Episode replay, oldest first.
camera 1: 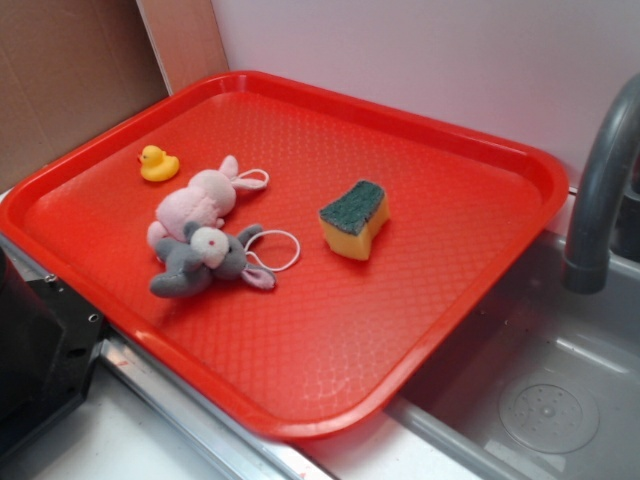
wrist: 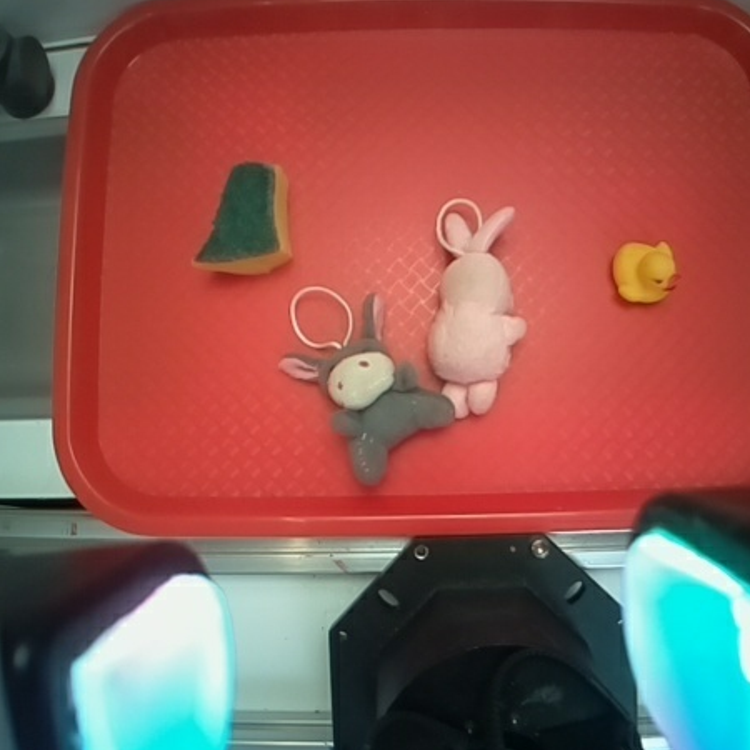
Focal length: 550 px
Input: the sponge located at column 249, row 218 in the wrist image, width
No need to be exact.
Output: approx. 4 cm
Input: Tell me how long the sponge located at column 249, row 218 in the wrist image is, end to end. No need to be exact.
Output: approx. 6 cm
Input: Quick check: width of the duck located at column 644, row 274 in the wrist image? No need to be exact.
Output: approx. 3 cm
